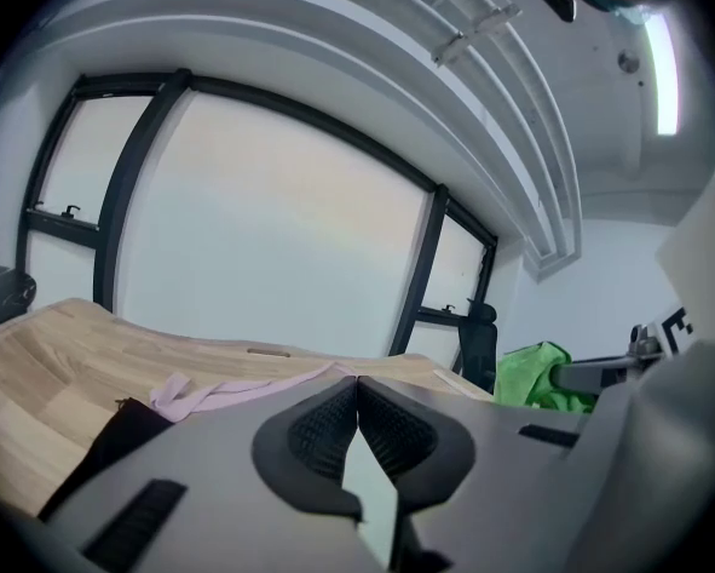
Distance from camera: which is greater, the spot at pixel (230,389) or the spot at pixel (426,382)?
the spot at pixel (426,382)
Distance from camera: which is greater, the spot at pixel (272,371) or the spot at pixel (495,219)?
the spot at pixel (495,219)
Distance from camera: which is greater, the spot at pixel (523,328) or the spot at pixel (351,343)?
the spot at pixel (523,328)
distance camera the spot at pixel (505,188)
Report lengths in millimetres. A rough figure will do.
1031 millimeters
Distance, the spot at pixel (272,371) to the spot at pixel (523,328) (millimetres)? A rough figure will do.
2070 millimeters
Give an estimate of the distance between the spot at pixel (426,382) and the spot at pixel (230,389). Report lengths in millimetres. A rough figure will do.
554 millimeters
